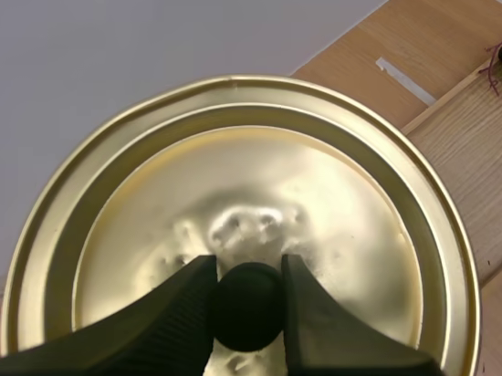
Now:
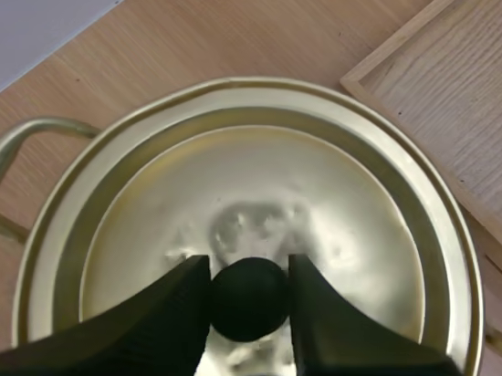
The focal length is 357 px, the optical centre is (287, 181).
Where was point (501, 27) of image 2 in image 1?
[455, 137]
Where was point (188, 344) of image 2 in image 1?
on the gripper
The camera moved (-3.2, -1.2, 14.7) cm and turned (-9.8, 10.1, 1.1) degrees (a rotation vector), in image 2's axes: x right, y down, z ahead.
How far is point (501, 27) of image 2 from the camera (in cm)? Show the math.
Match in image 1: (455, 137)
Lens distortion: small
Corrected for the turn = (455, 137) rotated by (9.8, -10.1, -1.1) degrees = (386, 75)
Disparity in x = 386 - 501 = -115 px
Pixels from centre = 386 - 287 = 99 px
Depth = (focal length * move right - pixels from centre * move ahead) / disparity = (357 * (-3.2) - 99 * 14.7) / (-115) = (-1142.4 - 1455.3) / (-115) = -2597.7 / (-115) = 22.6 cm
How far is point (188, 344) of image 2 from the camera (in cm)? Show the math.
Match in image 1: it moves with the camera, so can't triangulate
Estimated depth: about 9.9 cm
